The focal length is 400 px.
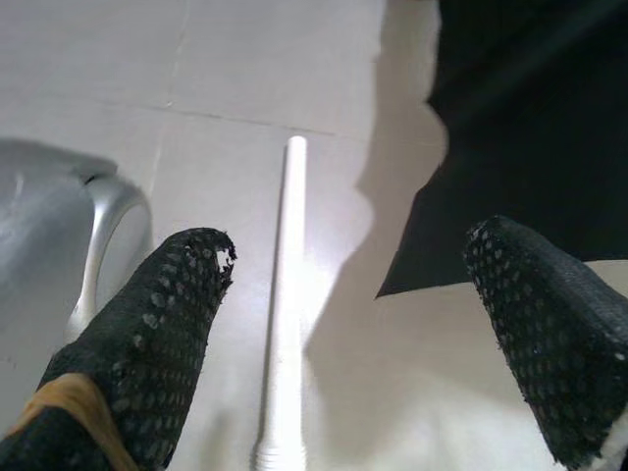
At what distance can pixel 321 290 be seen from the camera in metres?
0.514

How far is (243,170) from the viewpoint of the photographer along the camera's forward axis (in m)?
0.545

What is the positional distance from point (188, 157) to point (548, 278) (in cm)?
52.1

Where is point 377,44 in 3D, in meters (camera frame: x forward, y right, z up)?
(0.663, 0.110, 0.311)

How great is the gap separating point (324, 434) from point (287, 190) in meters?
0.304

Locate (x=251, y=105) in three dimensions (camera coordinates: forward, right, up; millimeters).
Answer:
(579, -87, 182)

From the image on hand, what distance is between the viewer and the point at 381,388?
490mm

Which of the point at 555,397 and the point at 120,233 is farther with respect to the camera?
the point at 120,233

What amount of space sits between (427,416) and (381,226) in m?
0.252

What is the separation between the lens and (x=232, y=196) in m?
0.530

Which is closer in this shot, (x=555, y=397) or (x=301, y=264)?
(x=555, y=397)

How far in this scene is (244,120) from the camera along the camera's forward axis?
0.570 meters

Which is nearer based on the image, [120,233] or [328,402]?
[120,233]

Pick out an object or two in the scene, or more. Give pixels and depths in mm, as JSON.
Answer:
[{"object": "white tapered table leg", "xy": [284, 323], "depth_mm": 477}]

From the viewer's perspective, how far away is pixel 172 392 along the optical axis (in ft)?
0.222

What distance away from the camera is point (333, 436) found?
46.9 centimetres

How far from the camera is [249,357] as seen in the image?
1.557 ft

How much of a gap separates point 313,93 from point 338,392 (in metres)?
0.426
